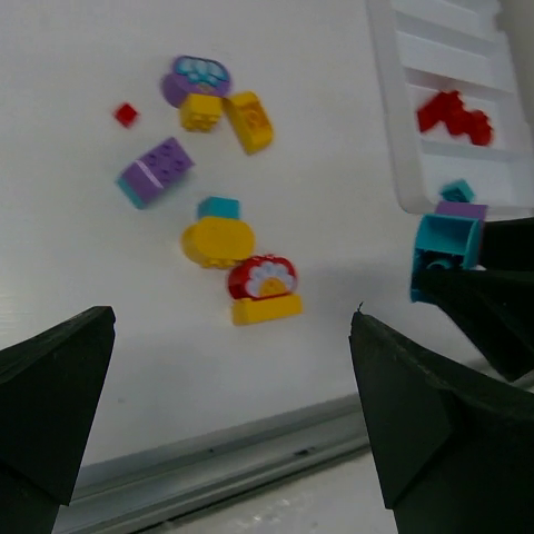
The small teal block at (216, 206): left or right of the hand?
I'm going with left.
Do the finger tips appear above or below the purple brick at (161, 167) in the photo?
The finger tips appear below the purple brick at (161, 167) in the photo.
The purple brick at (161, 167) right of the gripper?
no
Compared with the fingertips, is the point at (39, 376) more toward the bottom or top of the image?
The point at (39, 376) is nearer the bottom of the image than the fingertips.
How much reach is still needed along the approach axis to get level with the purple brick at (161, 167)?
The purple brick at (161, 167): 0.221 m.
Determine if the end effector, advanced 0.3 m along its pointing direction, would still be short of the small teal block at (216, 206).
no
